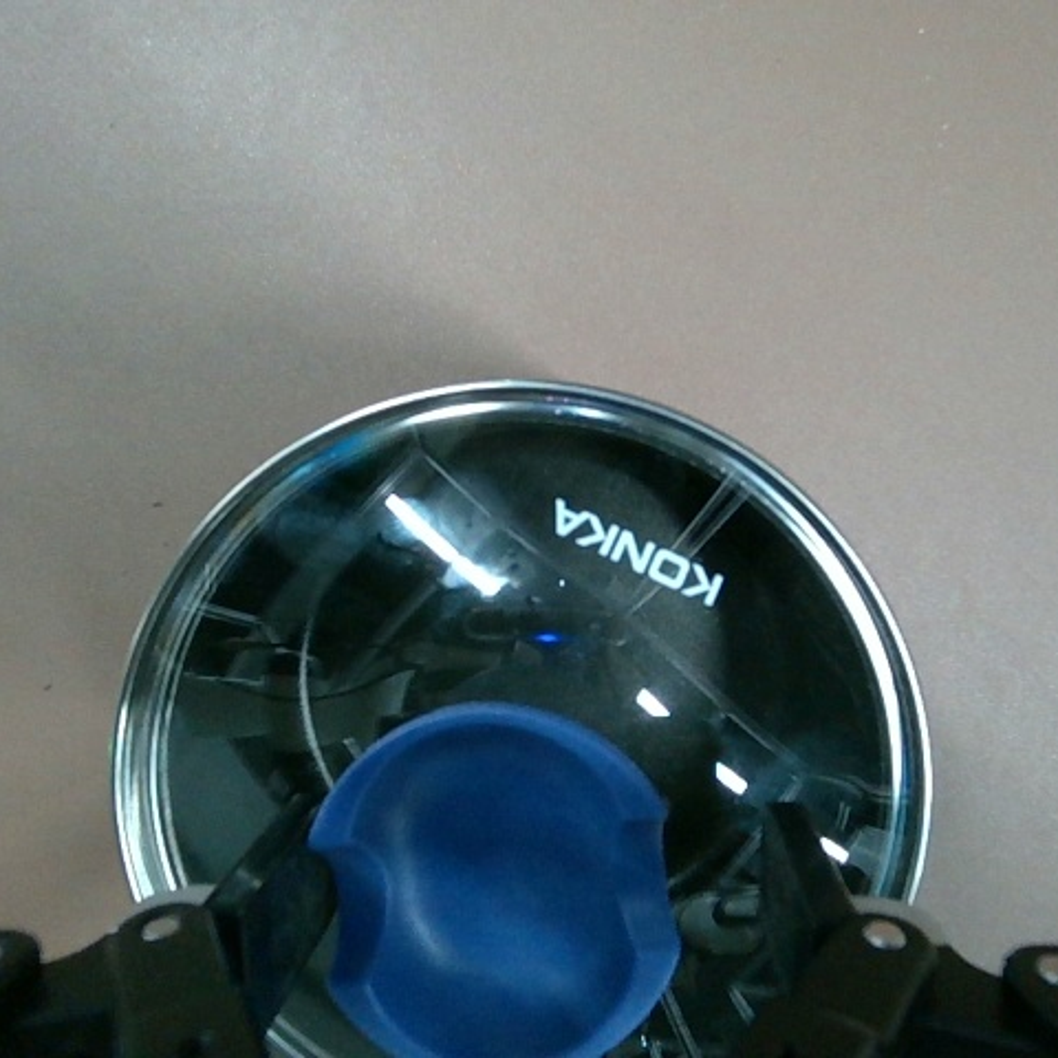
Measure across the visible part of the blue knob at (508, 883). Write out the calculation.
Real size ≈ 5.1 cm
Edges: (341, 904), (662, 865)
Size in pixels = √((662 - 341)² + (904 - 865)²) = 323 px
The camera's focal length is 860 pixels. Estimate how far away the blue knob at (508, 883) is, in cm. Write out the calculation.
Distance = focal length · real size / size in pixels = 860 · 5.1 / 323 = 13.6 cm
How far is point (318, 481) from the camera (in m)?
0.173
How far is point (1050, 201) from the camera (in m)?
0.253
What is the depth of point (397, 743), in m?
0.129
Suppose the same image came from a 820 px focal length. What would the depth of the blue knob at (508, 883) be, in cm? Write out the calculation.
Distance = focal length · real size / size in pixels = 820 · 5.1 / 323 = 12.9 cm
